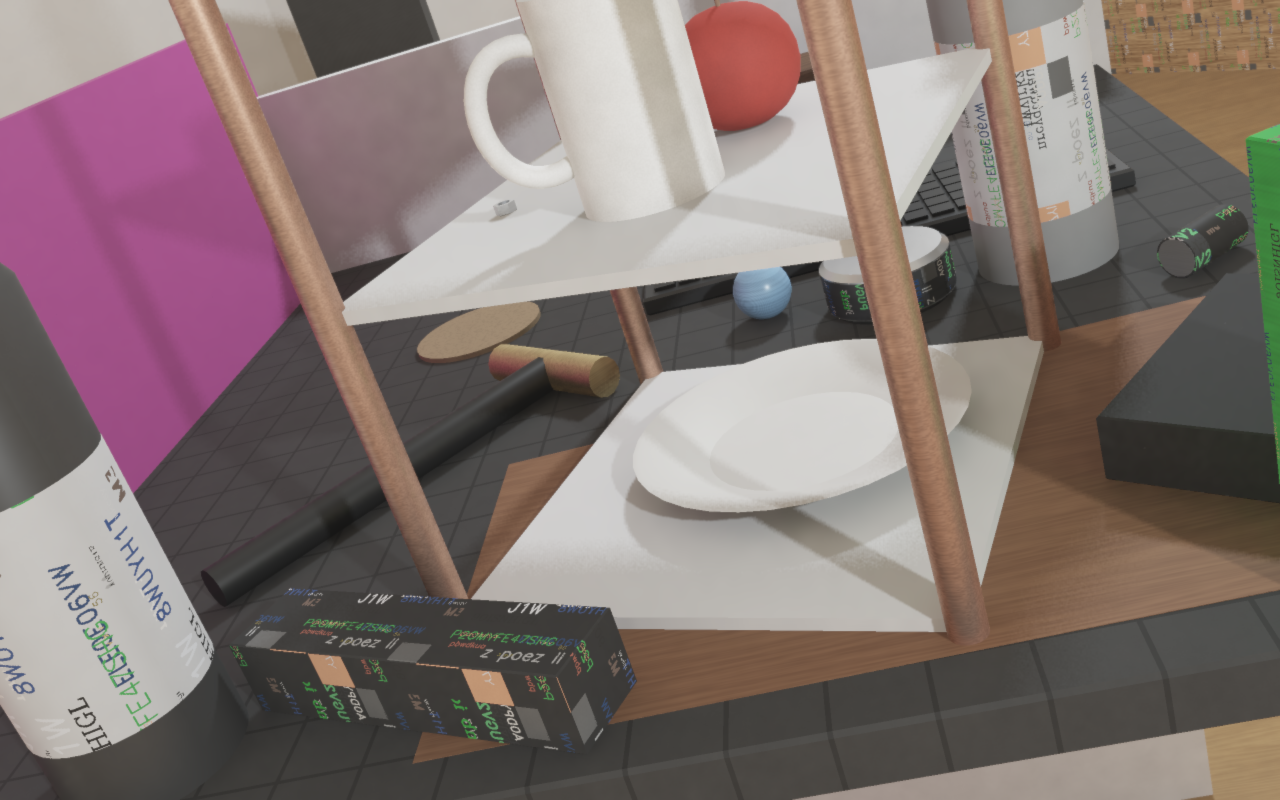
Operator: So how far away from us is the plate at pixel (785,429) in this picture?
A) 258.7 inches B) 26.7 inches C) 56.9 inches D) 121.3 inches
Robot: B
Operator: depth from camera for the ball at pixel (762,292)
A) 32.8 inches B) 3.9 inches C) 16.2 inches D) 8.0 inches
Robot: A
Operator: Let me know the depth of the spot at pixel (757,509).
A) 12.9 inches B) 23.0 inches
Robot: B
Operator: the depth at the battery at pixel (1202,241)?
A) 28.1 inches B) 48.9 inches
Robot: A
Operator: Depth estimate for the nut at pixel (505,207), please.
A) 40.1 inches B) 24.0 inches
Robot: B
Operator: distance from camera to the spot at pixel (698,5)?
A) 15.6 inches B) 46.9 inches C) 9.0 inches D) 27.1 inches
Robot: B
